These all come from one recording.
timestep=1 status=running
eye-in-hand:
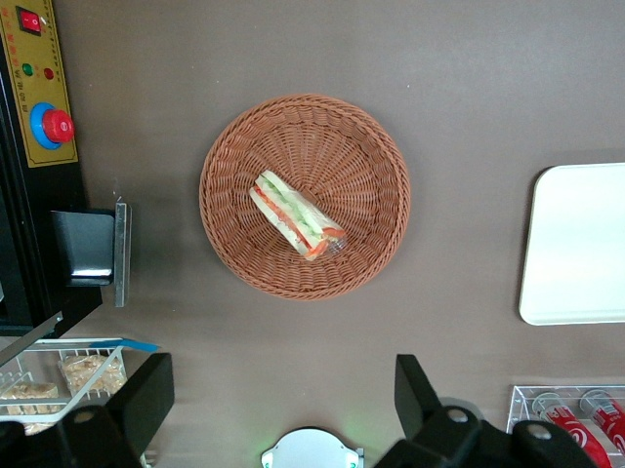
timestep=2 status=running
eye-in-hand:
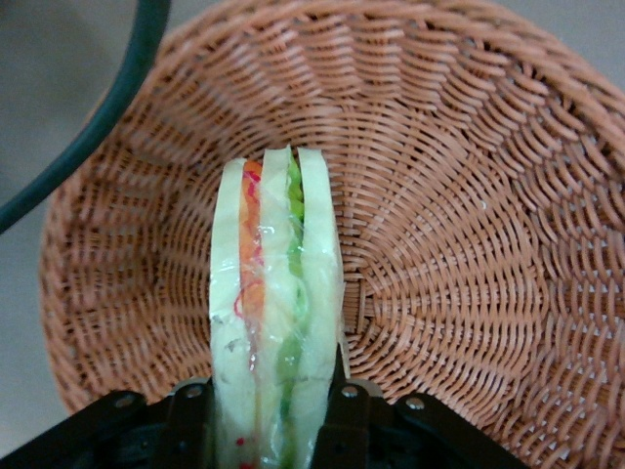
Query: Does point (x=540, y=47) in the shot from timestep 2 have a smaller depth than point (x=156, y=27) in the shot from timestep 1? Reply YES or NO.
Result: YES
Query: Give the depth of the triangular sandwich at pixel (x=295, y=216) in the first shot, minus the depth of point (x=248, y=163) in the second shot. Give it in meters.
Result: 0.328 m
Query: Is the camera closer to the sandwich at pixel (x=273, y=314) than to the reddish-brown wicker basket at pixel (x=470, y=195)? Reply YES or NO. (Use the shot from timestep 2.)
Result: YES
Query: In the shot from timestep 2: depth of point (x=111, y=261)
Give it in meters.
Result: 0.205 m
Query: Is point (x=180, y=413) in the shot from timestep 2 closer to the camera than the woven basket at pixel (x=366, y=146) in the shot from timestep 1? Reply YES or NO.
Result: YES
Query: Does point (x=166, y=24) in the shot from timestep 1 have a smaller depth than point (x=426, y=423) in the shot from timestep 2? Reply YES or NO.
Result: NO
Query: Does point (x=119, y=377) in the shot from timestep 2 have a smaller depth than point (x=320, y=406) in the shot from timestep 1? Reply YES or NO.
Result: YES
